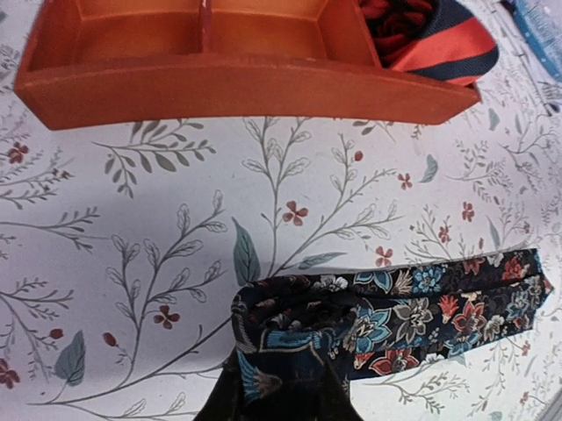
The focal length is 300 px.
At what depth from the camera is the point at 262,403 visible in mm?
62

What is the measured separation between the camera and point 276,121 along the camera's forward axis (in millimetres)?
171

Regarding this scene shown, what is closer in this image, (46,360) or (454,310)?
(46,360)

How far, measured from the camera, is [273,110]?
164 mm

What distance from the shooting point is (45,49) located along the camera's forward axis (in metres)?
0.104

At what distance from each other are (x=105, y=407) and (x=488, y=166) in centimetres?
33.2

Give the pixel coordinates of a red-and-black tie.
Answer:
(431, 35)

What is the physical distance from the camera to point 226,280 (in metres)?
0.147

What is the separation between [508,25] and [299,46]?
430mm

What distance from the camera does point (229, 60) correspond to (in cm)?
11.6

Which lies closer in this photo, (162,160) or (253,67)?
(253,67)

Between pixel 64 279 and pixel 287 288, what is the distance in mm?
115

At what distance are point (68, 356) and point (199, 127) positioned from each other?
144 mm

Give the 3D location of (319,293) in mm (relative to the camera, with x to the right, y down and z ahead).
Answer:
(21, 44, 146)

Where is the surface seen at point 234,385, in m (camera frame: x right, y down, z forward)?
(-0.011, 0.045, 0.065)

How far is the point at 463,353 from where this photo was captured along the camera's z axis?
0.180 m

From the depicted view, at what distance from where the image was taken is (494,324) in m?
0.182

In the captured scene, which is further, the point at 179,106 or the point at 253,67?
the point at 179,106
